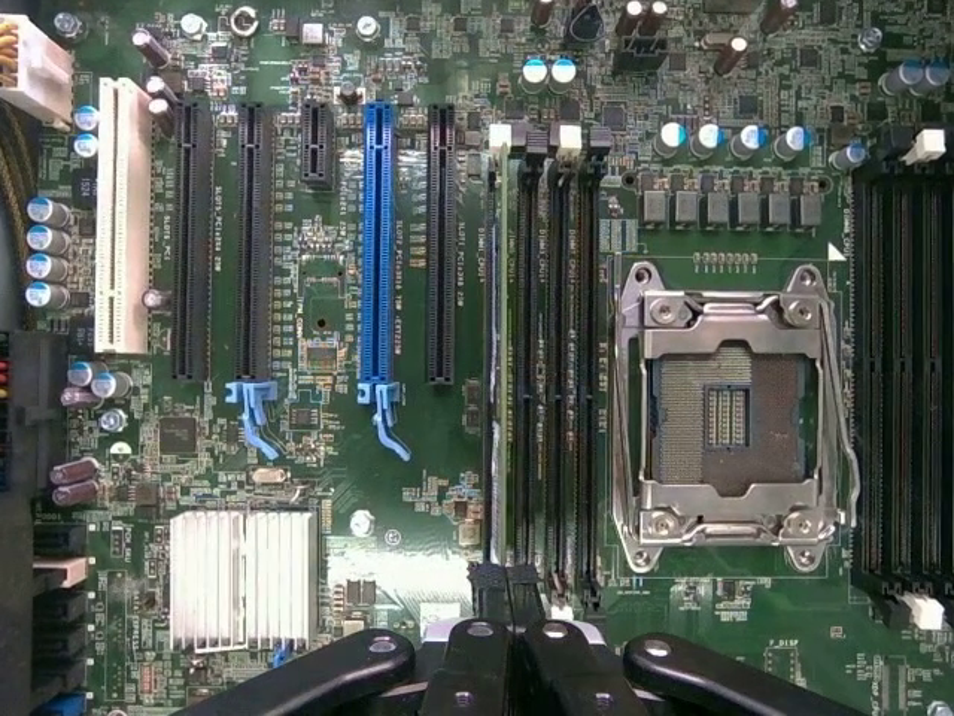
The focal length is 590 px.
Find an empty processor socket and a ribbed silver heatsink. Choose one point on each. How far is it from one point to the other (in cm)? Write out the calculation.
Empty processor socket: at (729, 404), depth: about 19.5 cm
Ribbed silver heatsink: at (239, 576), depth: about 18.5 cm
Gap in the image plane: about 16.8 cm
Depth gap = 19.5 - 18.5 = 1.0 cm
Distance = sqrt(gap in the image plane^2 + depth gap^2) = sqrt(16.8^2 + 1.0^2) = 16.8 cm
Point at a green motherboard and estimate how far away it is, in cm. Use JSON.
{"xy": [330, 313], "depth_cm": 19.5}
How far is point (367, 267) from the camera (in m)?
0.188
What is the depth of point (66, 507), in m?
0.193
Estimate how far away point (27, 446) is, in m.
0.175
